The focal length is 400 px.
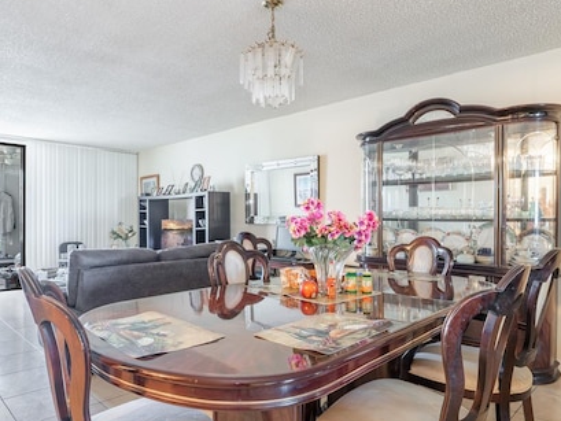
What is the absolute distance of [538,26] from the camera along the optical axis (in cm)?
298

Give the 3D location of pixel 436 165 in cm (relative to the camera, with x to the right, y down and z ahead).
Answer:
(140, -40, 381)

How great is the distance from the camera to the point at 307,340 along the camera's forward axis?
1293 millimetres

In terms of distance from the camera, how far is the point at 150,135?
613cm

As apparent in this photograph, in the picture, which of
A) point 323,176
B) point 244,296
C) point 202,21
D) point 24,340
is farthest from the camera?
point 323,176

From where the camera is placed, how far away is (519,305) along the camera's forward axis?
4.58ft

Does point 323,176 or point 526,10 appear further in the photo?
point 323,176

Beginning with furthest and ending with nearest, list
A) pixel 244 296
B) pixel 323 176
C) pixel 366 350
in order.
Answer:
pixel 323 176 > pixel 244 296 > pixel 366 350

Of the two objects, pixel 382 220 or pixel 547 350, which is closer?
pixel 547 350

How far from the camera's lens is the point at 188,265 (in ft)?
12.3

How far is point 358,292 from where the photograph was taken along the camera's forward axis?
2134mm

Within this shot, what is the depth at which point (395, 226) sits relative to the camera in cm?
396

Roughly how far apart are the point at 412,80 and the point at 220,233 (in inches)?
126

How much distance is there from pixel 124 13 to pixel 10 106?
2.85 metres

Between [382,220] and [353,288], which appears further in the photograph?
[382,220]

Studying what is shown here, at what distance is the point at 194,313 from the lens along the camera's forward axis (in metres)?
1.68

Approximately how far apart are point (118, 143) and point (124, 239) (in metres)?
1.70

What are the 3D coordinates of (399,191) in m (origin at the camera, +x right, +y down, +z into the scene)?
(1.13, -0.18, 3.99)

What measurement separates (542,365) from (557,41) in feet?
7.86

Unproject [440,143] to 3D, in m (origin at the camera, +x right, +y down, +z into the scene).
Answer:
(1.41, -0.59, 3.77)

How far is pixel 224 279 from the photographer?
101 inches

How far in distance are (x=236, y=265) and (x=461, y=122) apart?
2216 mm

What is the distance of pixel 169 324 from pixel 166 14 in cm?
203
